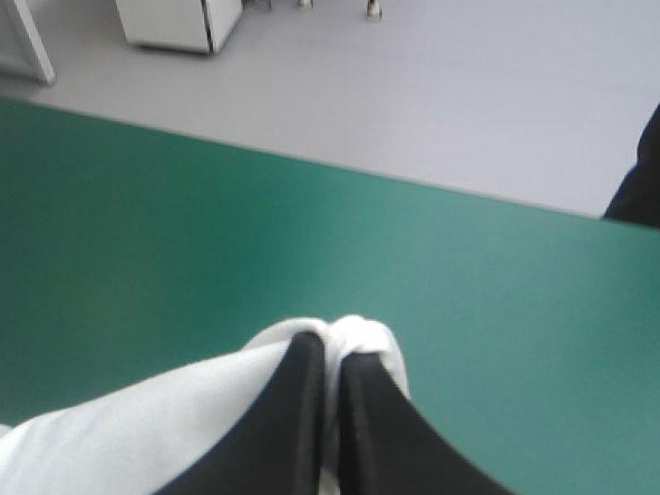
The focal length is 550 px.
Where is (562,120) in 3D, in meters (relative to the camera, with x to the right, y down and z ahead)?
(0.819, -0.447, 1.948)

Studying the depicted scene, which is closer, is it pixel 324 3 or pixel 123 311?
pixel 123 311

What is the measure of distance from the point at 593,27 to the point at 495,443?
2330mm

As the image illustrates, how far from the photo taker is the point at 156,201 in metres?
0.72

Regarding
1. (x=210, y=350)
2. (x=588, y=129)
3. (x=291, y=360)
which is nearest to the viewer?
(x=291, y=360)

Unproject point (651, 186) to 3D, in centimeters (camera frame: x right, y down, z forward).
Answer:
(72.3, -13.8, 125.4)

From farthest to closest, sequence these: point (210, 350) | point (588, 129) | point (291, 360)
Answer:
point (588, 129) → point (210, 350) → point (291, 360)

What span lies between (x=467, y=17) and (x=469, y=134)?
78.9 centimetres

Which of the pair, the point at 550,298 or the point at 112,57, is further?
the point at 112,57

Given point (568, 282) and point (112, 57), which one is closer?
point (568, 282)

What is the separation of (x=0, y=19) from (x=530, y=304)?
7.130 ft

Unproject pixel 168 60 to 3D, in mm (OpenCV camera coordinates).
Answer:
(-641, -744, 2172)

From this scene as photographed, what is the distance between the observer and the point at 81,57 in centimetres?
218.0

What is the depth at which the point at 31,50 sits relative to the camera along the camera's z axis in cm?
205.1

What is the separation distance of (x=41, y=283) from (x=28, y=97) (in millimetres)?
1694

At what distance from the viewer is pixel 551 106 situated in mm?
1997

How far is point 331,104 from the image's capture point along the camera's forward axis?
2.00 metres

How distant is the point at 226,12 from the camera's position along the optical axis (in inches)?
89.39

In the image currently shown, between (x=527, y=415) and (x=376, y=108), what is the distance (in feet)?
5.19

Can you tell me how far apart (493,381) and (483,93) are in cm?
168.7

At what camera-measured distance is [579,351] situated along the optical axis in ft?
1.95

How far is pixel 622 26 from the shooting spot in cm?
234.6

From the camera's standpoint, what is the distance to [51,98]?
79.25 inches
